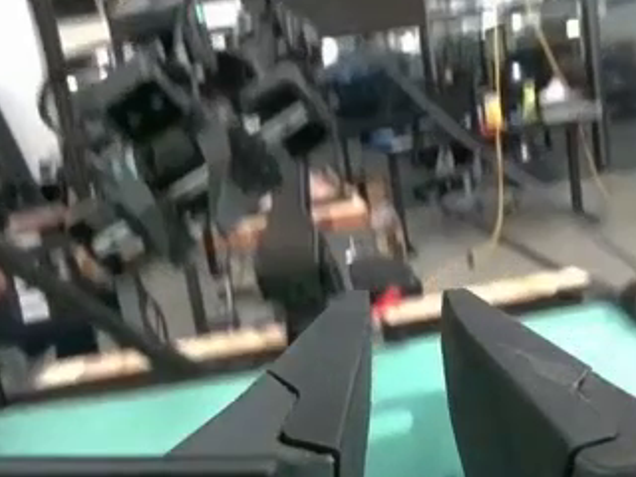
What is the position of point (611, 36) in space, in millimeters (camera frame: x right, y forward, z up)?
(1820, 3836, 1251)

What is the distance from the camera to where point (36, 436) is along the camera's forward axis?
1.647 ft

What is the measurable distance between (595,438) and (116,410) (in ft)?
1.669

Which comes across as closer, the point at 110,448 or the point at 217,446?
the point at 217,446

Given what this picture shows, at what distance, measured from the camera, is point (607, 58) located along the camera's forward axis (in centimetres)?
385.0

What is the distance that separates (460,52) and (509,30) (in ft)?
1.391

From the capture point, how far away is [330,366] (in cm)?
7.6

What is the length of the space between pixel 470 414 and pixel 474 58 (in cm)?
367.8

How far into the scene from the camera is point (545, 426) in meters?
0.065

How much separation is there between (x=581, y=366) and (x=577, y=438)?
17mm

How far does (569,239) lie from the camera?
2704mm

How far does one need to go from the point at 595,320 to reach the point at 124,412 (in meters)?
0.387

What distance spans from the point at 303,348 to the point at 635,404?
0.127 feet

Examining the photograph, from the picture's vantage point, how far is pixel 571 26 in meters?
3.754

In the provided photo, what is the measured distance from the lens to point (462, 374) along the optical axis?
0.092m

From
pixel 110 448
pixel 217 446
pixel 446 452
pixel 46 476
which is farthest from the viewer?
pixel 110 448

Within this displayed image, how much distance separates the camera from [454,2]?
3589mm

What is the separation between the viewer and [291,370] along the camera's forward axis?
0.076 m

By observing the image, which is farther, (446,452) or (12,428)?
(12,428)

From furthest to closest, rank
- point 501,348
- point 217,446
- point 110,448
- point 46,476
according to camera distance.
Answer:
point 110,448
point 501,348
point 217,446
point 46,476

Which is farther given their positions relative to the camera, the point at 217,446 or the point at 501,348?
the point at 501,348

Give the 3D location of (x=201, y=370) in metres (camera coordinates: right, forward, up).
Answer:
(-0.098, 0.565, -0.112)

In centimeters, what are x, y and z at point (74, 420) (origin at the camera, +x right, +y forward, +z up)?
(-18.8, 51.9, -14.1)
